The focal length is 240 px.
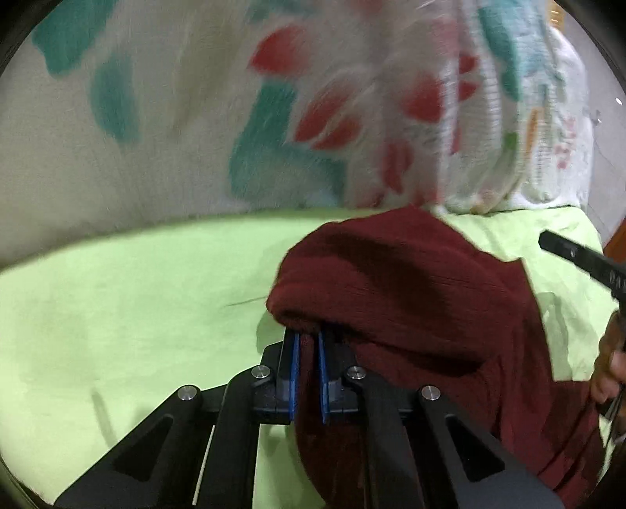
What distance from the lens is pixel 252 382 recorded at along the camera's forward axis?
0.070 metres

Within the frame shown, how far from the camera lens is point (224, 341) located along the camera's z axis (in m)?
0.116

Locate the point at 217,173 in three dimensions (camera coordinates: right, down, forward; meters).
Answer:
(-0.057, -0.056, 0.139)

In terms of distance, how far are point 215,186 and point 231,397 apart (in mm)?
128

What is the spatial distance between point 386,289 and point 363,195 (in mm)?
107

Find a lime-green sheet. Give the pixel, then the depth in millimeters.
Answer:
(137, 294), 113 millimeters

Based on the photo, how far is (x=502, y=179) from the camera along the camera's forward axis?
0.213 metres

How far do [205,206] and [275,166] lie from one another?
0.055 meters

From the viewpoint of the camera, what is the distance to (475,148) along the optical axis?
0.175 metres

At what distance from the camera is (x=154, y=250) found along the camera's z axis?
0.129 meters

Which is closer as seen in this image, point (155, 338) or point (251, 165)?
point (155, 338)

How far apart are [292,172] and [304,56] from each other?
8.0 centimetres

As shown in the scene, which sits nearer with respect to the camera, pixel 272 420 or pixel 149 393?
pixel 272 420

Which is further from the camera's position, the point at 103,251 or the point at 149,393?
the point at 103,251

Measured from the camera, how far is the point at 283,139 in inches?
5.36

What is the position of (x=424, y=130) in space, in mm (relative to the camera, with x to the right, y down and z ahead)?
(90, -102, 150)

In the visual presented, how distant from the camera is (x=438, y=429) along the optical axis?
48mm

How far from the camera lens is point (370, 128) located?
14.5 cm

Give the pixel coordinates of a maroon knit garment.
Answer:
(411,282)
